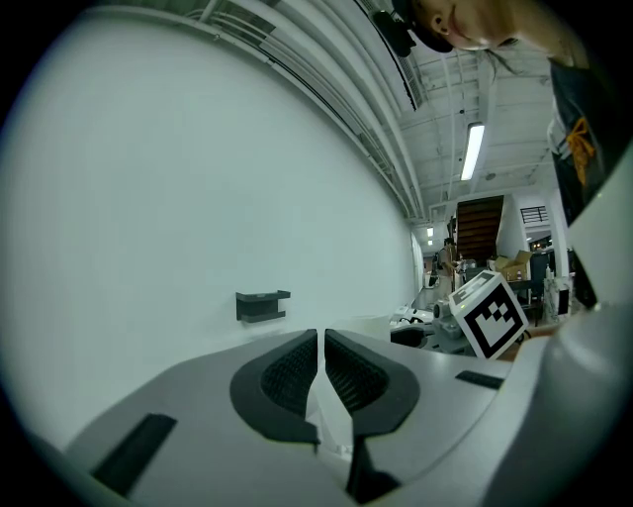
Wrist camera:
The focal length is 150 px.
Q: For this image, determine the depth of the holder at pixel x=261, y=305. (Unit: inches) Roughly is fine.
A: 20 inches.
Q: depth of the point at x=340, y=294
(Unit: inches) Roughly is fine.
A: 38 inches.
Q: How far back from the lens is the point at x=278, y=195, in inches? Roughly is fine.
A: 26 inches.
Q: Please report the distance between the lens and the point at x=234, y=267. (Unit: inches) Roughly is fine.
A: 19 inches.
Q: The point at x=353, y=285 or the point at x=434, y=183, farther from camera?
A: The point at x=434, y=183.
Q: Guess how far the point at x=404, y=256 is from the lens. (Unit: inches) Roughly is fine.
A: 115 inches.
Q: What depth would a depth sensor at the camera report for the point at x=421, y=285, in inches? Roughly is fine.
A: 192 inches.
